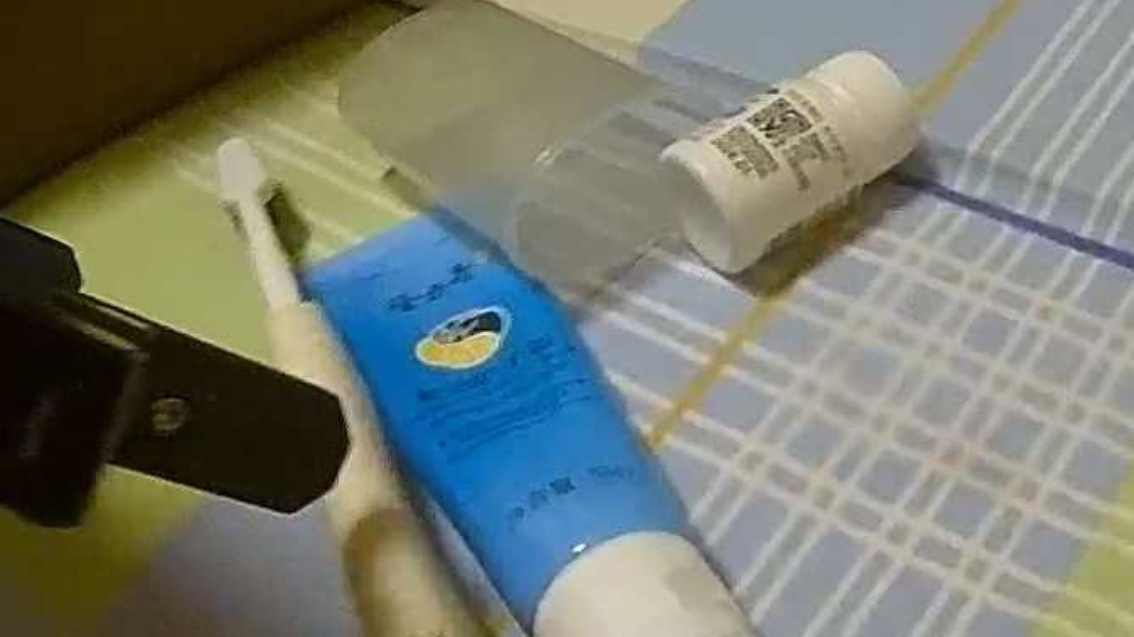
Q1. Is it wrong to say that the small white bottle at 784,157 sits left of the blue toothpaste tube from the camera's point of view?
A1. yes

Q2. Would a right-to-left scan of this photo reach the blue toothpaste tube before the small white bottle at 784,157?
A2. no

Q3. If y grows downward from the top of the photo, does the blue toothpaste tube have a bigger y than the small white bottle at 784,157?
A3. yes

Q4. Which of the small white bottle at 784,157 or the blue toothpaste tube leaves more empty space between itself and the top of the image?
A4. the blue toothpaste tube

